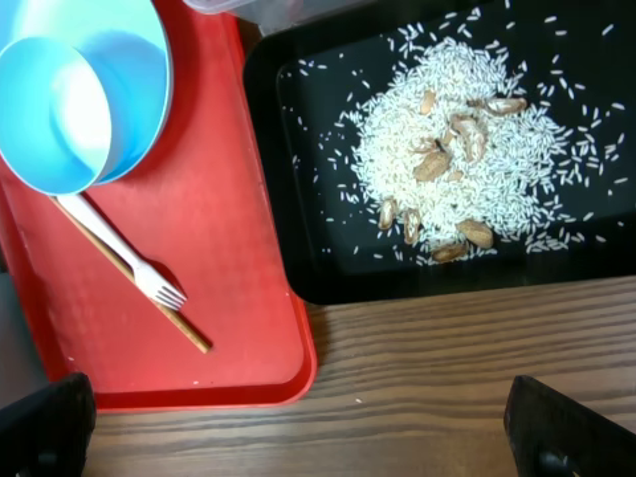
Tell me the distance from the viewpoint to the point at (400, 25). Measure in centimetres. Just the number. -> 28.6
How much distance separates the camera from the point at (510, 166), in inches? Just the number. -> 11.4
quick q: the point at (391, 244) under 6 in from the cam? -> Nope
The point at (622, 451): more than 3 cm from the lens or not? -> Yep
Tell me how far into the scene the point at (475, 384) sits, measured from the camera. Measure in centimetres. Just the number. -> 33.7
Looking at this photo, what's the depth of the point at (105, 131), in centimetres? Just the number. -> 36.1
